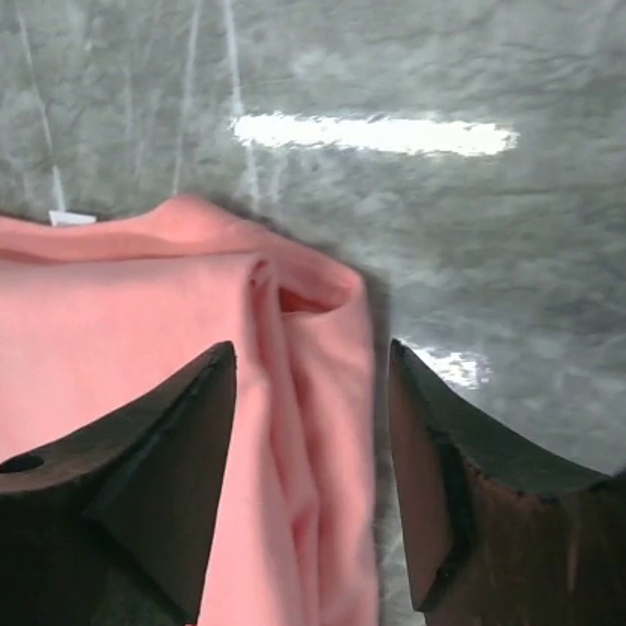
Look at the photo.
left or right from the jaws to the pink cloth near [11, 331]:
left
fingertip approach distance the pink cloth (mm):
48
